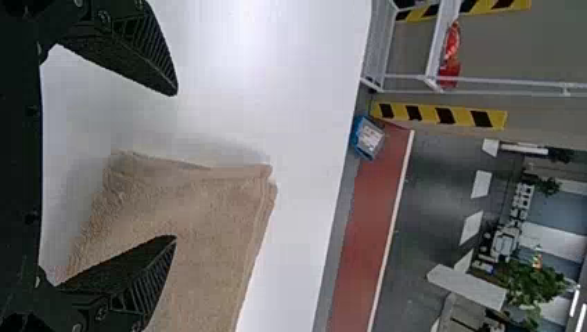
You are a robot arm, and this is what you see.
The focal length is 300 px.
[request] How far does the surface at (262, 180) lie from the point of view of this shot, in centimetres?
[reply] Estimated at 28.8 centimetres.
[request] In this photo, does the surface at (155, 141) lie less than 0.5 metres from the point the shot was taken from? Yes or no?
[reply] Yes
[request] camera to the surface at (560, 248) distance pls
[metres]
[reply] Somewhere near 10.369 metres.
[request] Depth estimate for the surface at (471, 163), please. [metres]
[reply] I'd estimate 5.095 metres.
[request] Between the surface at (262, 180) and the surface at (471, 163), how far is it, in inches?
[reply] About 224.6 inches.
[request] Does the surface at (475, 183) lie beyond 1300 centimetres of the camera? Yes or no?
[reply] No
